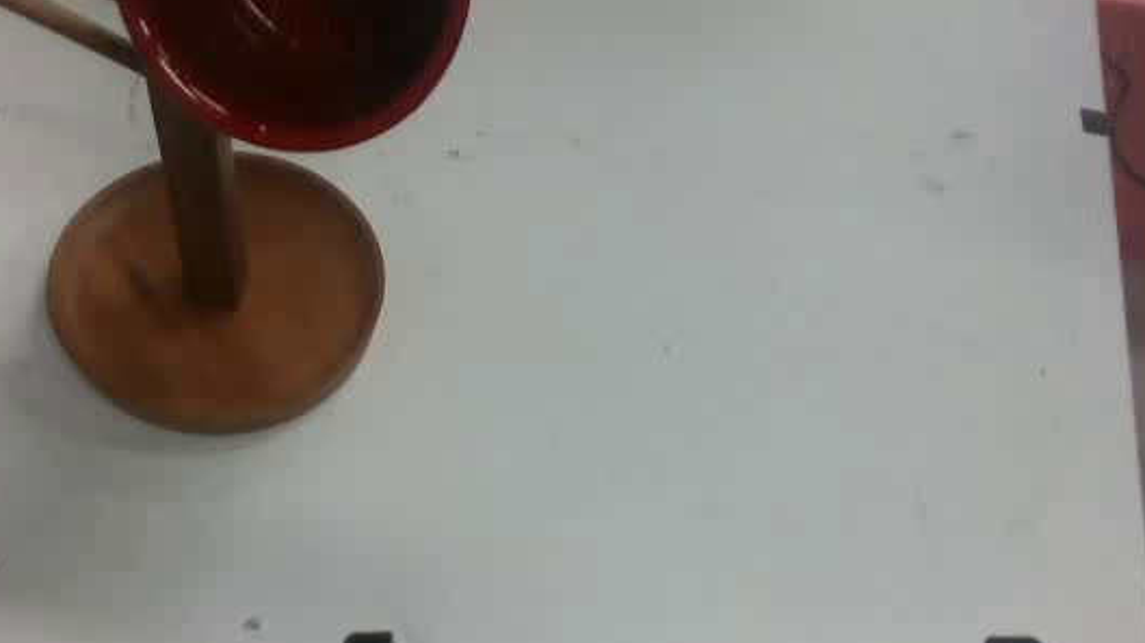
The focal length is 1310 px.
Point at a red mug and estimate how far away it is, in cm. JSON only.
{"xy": [301, 31], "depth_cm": 43.7}
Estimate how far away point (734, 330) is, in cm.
61.3
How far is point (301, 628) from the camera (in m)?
0.520
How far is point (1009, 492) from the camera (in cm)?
57.3
